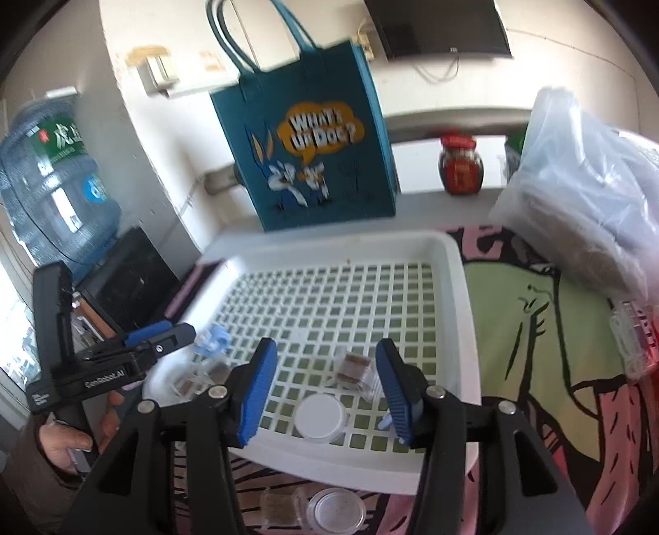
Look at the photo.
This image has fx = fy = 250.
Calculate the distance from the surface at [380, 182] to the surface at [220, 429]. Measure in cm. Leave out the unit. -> 38.3
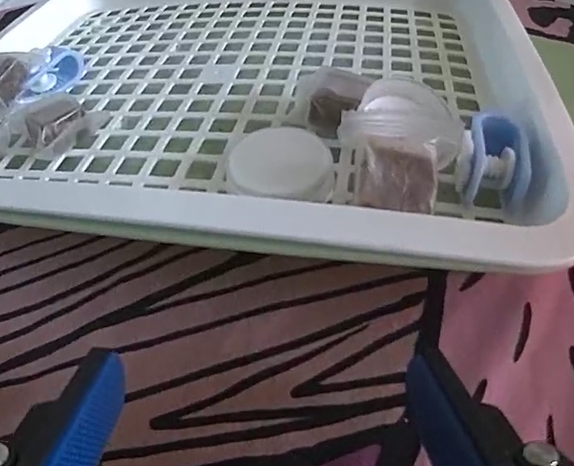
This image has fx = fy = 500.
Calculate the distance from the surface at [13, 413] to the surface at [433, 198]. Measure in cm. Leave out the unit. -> 15.5
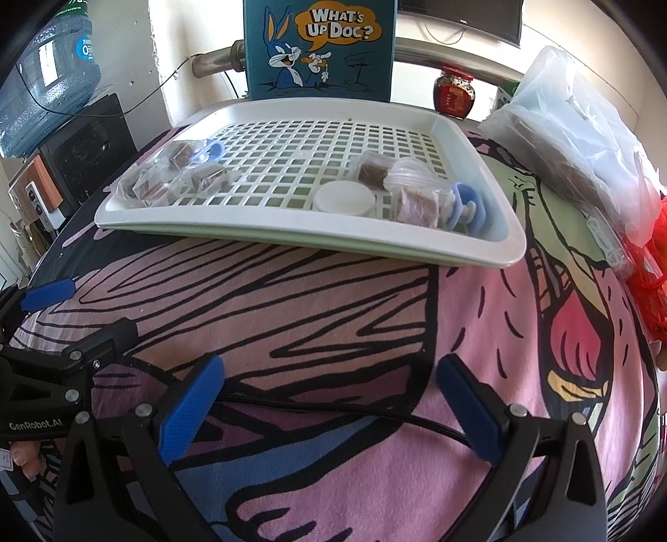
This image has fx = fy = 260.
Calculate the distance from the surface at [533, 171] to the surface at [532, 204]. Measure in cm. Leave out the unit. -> 10.5
